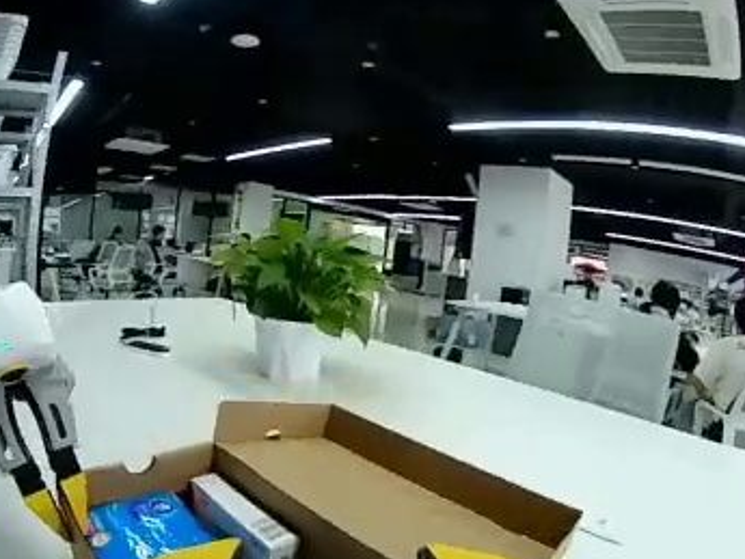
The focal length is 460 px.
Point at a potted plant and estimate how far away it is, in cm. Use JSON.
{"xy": [307, 285], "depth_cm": 86.4}
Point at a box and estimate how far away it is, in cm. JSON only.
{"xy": [363, 495], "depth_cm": 36.8}
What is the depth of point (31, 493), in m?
0.26
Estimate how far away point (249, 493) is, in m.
0.36
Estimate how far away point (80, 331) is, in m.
1.16
